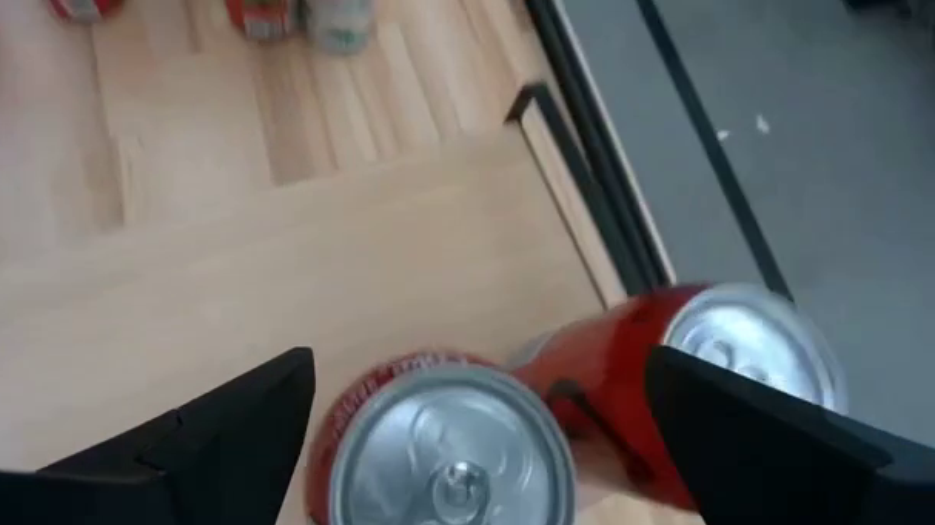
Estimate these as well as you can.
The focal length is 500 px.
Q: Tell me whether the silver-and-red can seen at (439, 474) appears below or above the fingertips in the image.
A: below
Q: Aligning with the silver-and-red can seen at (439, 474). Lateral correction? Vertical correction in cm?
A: left 1.0 cm; down 2.2 cm
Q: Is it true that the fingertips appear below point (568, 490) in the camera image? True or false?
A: false
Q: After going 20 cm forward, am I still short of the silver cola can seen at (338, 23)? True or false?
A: true
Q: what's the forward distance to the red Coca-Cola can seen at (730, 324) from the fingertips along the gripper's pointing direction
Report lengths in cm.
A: about 2.4 cm
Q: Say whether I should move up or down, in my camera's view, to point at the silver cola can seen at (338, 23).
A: up
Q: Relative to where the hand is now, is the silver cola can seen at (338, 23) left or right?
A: left
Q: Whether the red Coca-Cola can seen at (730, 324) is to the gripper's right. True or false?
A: true
